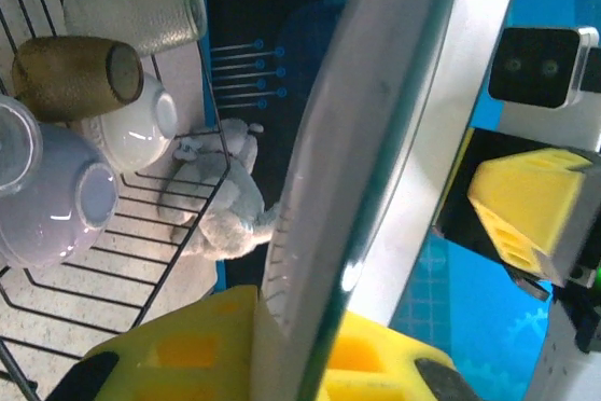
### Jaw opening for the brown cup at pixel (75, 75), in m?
About 0.068 m across.

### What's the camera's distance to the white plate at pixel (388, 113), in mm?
About 51 mm.

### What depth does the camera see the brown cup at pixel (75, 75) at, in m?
0.314 m or so.

